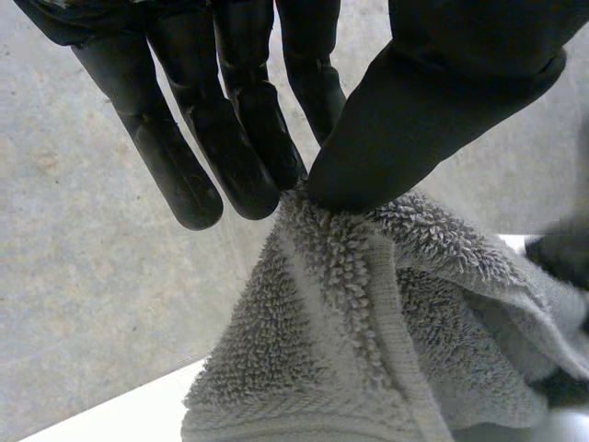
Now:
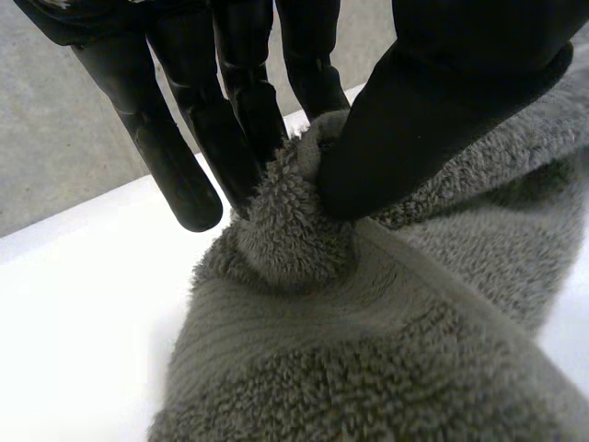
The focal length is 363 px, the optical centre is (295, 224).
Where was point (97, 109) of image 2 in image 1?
[233, 278]
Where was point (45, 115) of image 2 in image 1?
[197, 284]
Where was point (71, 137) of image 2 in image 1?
[211, 300]
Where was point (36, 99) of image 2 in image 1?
[193, 272]
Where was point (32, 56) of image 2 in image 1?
[197, 241]
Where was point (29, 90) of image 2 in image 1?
[190, 266]
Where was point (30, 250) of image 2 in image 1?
[177, 407]
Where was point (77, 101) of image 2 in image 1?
[220, 272]
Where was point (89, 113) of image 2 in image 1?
[227, 281]
